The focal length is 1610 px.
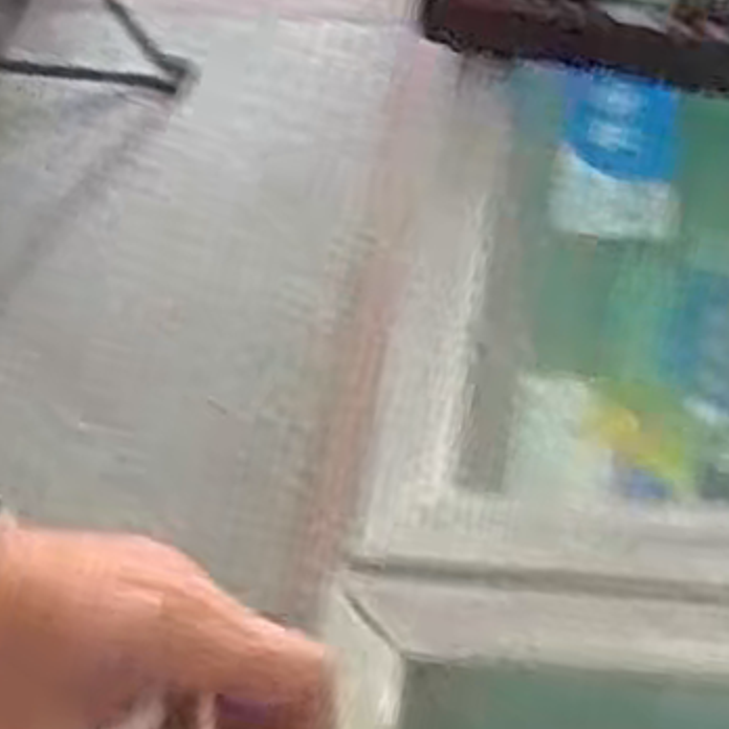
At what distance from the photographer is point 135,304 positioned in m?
1.845

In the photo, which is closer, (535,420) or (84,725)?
(84,725)

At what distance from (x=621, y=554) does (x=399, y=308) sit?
1.179 meters

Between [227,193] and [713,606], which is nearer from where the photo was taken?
[713,606]

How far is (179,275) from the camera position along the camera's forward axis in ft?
6.032

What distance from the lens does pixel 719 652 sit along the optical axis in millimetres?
555

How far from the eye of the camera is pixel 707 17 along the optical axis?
67.9 centimetres

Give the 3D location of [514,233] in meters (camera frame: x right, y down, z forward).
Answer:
(0.160, -0.140, 1.713)

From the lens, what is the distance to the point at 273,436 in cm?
178.4

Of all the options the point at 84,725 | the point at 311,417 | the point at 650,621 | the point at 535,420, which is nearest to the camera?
the point at 84,725

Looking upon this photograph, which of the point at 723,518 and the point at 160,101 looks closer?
the point at 723,518

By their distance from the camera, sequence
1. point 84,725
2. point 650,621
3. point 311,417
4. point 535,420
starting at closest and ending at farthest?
point 84,725 → point 650,621 → point 535,420 → point 311,417

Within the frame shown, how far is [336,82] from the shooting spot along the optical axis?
5.886 ft

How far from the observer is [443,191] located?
1.741 metres

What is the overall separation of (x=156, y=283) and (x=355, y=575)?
1.289 m

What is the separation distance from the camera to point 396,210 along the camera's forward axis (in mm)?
1761

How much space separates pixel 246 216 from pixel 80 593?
54.89 inches

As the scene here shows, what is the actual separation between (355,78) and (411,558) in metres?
1.256

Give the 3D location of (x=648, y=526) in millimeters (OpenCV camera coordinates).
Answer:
(104, 60, 585)

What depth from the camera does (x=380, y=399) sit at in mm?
1742

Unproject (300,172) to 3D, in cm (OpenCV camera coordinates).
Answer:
(-7.0, -21.3, 180.3)

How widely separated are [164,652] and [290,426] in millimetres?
1339

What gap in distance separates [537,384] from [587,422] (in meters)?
0.031
